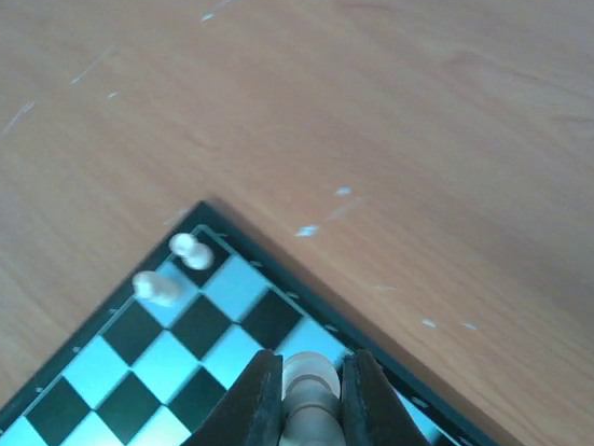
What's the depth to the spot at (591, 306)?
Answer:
Depth: 25.6 cm.
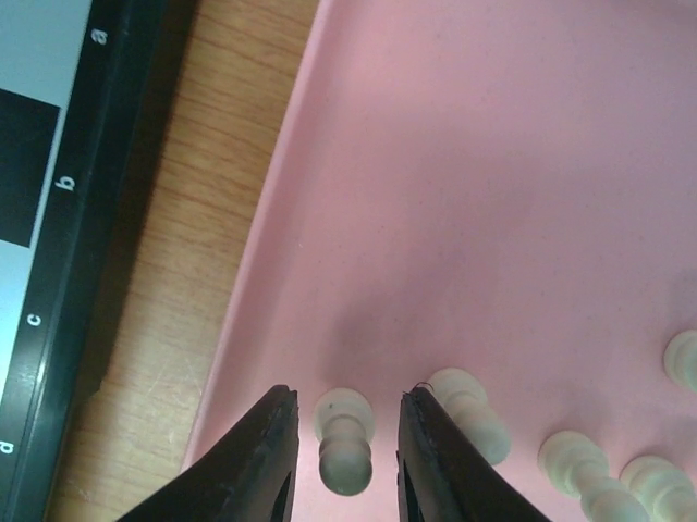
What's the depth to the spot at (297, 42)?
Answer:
Depth: 10.5 cm.
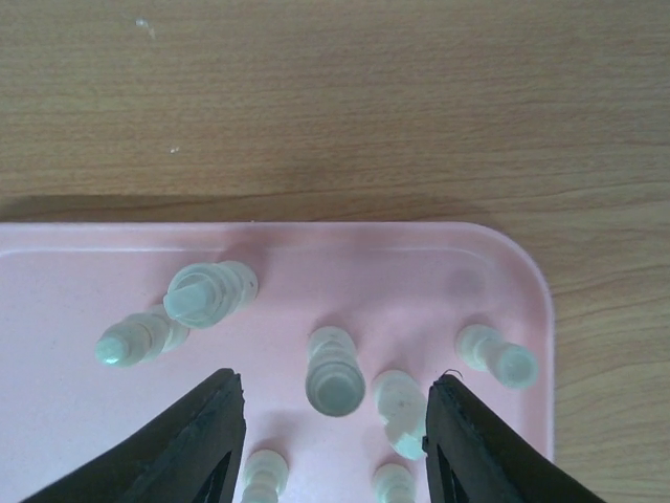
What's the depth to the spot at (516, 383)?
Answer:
Depth: 12.3 cm.
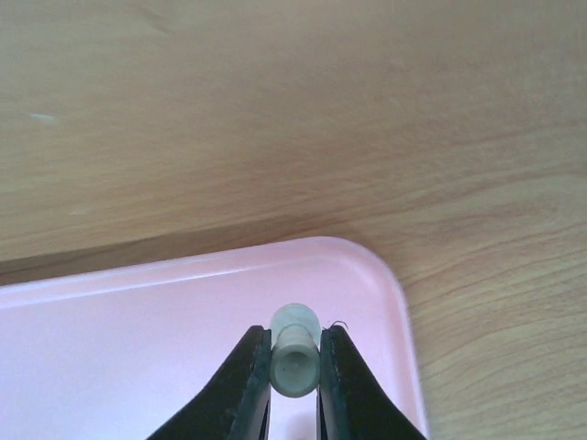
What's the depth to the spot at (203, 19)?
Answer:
Depth: 16.8 cm.
